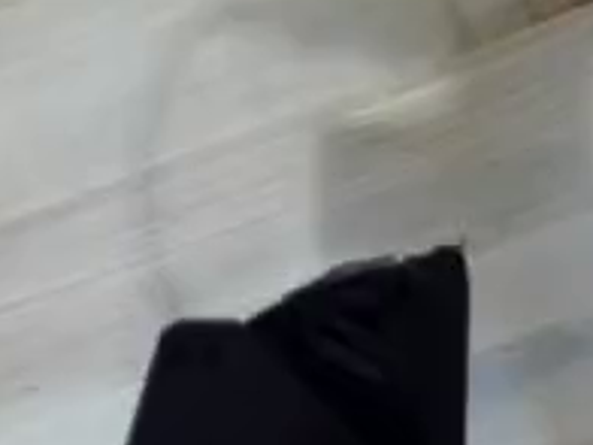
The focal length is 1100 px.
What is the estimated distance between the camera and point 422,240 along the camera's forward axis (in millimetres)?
516

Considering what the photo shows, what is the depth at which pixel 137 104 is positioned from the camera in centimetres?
52.5

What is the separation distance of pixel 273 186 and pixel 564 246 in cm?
14.0

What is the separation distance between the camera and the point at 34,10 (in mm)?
526

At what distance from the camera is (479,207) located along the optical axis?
51.3 centimetres

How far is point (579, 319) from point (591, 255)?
3.1 cm

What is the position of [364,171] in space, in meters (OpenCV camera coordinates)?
(0.033, -0.024, 0.517)

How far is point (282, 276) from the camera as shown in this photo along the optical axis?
528mm

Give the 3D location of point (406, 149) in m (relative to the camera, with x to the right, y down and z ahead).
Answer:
(0.052, -0.034, 0.514)

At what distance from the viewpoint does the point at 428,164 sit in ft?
1.684

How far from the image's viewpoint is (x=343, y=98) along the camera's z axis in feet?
1.688

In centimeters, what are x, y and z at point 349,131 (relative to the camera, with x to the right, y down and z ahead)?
(2.6, -4.2, 51.6)

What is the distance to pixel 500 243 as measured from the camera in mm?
513

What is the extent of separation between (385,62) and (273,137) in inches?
2.48

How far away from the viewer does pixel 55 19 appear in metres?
0.525

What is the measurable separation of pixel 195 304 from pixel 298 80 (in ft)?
0.381
